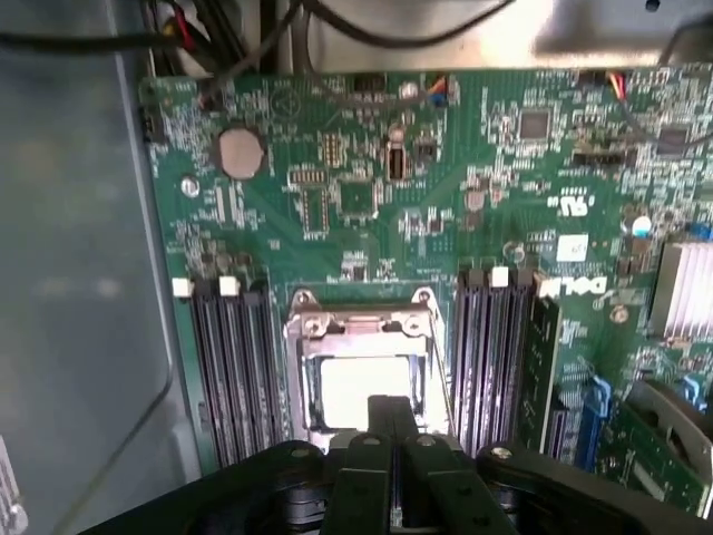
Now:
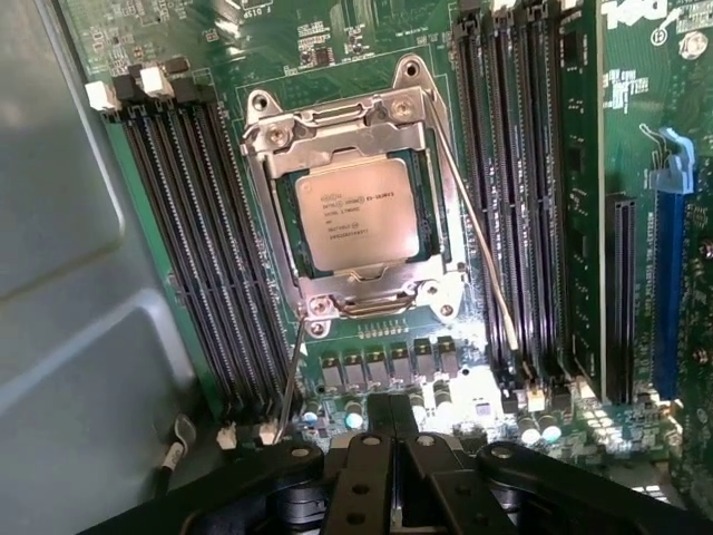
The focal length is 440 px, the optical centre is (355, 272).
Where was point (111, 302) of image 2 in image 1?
[158, 439]
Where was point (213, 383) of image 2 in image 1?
hidden
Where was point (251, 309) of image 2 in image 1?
[263, 439]
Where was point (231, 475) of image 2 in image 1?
on the gripper
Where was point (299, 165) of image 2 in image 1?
[327, 351]
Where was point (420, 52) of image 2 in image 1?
[432, 286]
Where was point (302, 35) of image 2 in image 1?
[346, 257]
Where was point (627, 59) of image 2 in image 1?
[576, 314]
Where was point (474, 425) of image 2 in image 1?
out of view
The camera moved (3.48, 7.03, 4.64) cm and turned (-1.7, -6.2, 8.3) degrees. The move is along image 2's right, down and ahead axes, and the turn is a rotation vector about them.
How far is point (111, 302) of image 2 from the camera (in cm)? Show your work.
Match in image 1: (158, 439)
Lens distortion: small
Corrected for the turn = (158, 439) rotated by (1.7, 6.2, -8.3) degrees = (238, 440)
Disparity in y = 440 - 302 = 138 px
Pixels from centre = 440 - 272 = 168 px
Depth = (focal length * move down - pixels from centre * move ahead) / disparity = (440 * 7.03 - 168 * 4.64) / 138 = (3093.2 - 779.52) / 138 = 2313.68 / 138 = 16.8 cm
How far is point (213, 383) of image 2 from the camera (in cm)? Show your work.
Match in image 1: hidden, so can't triangulate
Depth ~ 20.6 cm
